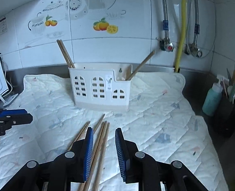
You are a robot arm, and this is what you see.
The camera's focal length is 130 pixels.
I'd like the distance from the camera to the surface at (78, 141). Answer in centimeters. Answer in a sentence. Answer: Seen from the camera, the surface at (78, 141) lies at a depth of 9.4 centimeters.
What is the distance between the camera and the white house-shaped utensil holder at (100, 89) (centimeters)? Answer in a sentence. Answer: Looking through the camera, the white house-shaped utensil holder at (100, 89) is about 37.7 centimeters away.
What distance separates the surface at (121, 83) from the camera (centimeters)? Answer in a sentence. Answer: Relative to the camera, the surface at (121, 83) sits at a depth of 36.6 centimeters.
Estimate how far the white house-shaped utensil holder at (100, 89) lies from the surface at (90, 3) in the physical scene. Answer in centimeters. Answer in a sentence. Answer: A straight line from the surface at (90, 3) to the white house-shaped utensil holder at (100, 89) would be 35.6 centimeters long.
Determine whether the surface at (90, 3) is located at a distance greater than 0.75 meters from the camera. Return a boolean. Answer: false
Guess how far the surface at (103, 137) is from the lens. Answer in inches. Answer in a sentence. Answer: The camera sees the surface at (103, 137) at a depth of 12.0 inches.
